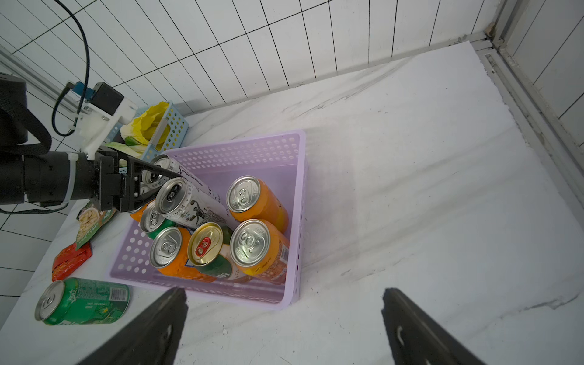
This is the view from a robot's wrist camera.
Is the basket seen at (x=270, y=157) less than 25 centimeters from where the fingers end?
no
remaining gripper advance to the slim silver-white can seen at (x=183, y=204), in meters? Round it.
0.18
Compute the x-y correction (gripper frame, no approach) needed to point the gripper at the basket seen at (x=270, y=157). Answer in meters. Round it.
left 0.03 / down 0.06
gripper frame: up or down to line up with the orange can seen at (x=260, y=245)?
down
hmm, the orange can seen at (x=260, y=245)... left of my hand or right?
left
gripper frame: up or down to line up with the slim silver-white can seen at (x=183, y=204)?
down
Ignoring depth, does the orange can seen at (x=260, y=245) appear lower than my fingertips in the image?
no
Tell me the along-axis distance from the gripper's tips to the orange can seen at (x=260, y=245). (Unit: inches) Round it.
5
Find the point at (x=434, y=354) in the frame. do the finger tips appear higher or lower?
higher
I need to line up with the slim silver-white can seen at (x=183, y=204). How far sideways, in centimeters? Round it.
left 14
